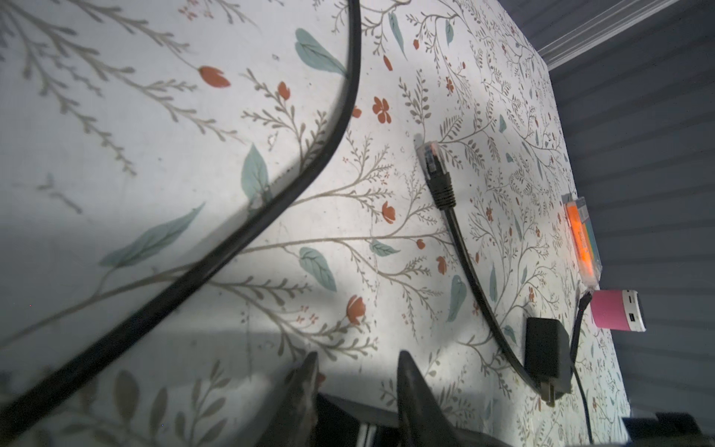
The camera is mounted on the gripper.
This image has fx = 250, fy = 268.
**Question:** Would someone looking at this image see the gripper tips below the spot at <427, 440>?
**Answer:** Nope.

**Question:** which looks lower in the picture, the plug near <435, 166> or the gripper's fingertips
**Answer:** The gripper's fingertips are lower in the picture.

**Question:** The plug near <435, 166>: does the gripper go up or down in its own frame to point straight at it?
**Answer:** You'd move up.

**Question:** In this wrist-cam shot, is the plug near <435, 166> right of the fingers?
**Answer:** Yep

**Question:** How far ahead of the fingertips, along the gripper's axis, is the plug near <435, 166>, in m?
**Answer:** 0.098 m more.

